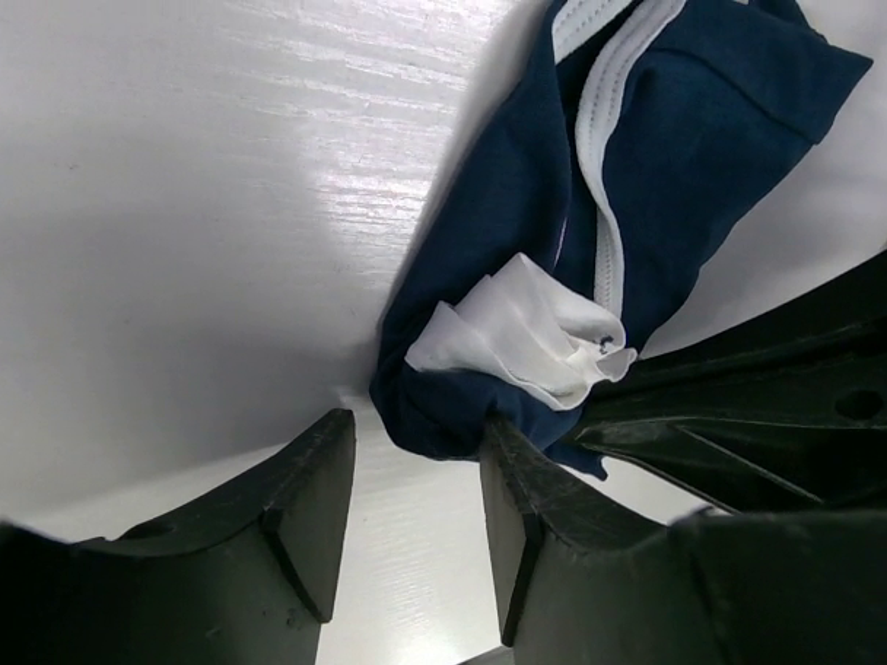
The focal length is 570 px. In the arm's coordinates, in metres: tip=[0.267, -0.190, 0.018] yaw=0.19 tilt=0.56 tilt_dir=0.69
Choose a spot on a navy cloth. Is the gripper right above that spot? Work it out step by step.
Navy cloth: at (736, 88)
Going straight down, the gripper lands at: (414, 420)
Error right in the picture ~ 0.086 m
Error up in the picture ~ 0.073 m
Picture right, in the arm's axes = (cos(yaw), sin(yaw)) = (cos(0.19), sin(0.19)) = (0.982, 0.189)
Picture up, in the arm's axes = (-sin(yaw), cos(yaw)) = (-0.189, 0.982)
Move = error right * picture right + error up * picture up = 0.086 * (0.982, 0.189) + 0.073 * (-0.189, 0.982) = (0.071, 0.088) m
Goal = tip + move = (0.267, -0.190) + (0.071, 0.088) = (0.338, -0.102) m
Length of the move = sqrt(0.071**2 + 0.088**2) = 0.113 m
Lined up (within 0.02 m)? 0.113 >= 0.02, so no
